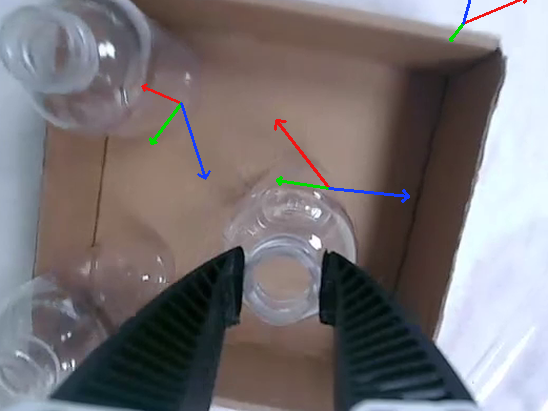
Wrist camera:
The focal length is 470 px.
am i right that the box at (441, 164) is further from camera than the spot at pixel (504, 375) no
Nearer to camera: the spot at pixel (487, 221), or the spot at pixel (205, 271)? spot at pixel (205, 271)
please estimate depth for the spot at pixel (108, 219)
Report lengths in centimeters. 23.7
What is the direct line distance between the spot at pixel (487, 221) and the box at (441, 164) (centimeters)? 5.0
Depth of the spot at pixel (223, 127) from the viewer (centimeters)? 23.0
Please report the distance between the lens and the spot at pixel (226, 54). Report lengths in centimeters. 22.6
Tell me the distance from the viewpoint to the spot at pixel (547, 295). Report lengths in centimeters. 23.8
